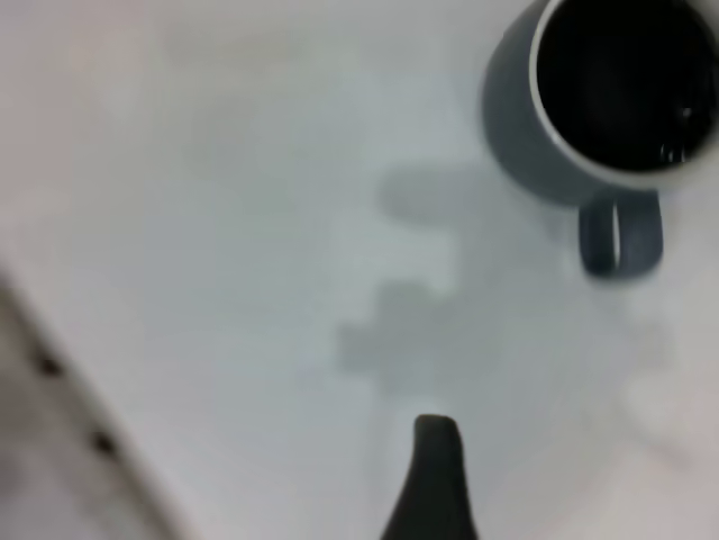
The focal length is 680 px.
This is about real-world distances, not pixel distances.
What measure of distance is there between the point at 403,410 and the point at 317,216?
11.1 cm

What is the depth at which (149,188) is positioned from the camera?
352 mm

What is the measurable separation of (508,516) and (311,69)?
25.4 centimetres

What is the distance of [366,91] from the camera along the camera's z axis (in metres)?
0.343

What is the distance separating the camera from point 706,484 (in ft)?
1.175

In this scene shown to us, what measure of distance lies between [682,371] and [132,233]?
11.46 inches

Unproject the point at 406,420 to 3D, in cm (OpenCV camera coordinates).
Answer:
(2.8, 7.6, 36.1)

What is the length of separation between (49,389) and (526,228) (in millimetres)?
261

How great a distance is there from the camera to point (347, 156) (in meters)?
0.347

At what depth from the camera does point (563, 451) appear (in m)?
0.359

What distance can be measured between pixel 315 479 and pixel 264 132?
7.26 inches

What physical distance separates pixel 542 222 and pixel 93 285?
0.764 feet

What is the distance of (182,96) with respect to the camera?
13.65 inches

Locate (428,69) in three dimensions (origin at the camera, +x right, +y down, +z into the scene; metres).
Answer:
(0.037, -0.103, 0.341)

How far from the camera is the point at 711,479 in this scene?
358 mm

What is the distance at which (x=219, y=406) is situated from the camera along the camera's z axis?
36.3cm

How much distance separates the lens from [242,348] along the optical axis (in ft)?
1.179

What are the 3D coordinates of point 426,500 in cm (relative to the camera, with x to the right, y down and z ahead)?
(1.0, 3.1, 9.6)
